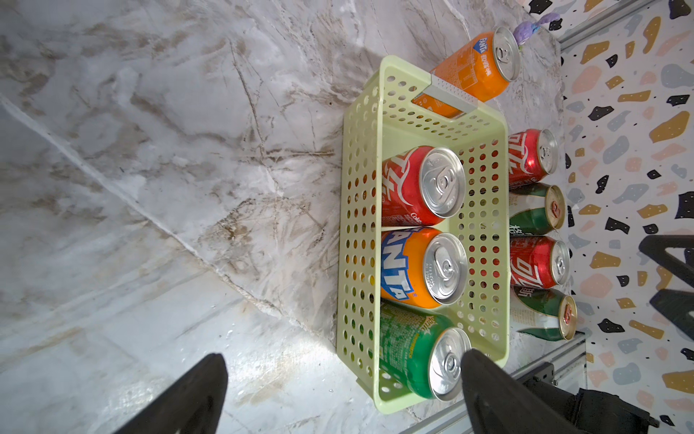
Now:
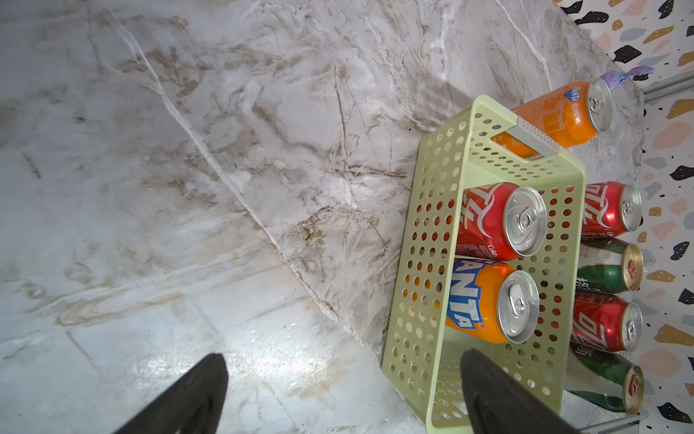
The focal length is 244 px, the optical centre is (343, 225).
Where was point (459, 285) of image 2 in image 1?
[390, 258]
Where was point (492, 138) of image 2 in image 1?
[415, 101]
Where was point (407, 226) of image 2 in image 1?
[342, 205]
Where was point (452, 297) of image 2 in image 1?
[385, 271]
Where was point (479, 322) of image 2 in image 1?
[411, 292]
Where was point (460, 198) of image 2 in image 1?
[379, 169]
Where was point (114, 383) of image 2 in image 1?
out of view
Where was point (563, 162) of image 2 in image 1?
[484, 116]
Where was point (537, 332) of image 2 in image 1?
[482, 284]
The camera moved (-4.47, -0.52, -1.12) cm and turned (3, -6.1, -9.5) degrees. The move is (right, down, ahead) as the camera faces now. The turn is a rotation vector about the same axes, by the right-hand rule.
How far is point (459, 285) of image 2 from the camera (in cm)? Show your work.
In image 1: (390, 258)
Lens distortion: small
Corrected for the turn = (390, 258) rotated by (-3, 6.1, 9.5) degrees = (411, 282)
Shift in x = 411 − 459 = -48 px
Pixels from centre = 411 − 343 = 68 px
Depth = (focal length × move right − pixels from centre × move ahead) ÷ shift = (244 × (-4.47) − 68 × (-1.12)) ÷ (-48) = (-1090.68 − (-76.16)) ÷ (-48) = -1014.52 ÷ (-48) = 21.1 cm
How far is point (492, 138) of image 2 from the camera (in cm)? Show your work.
In image 1: (415, 101)
Lens distortion: small, but non-square pixels can throw off triangulation
Estimated depth ≈ 28.4 cm
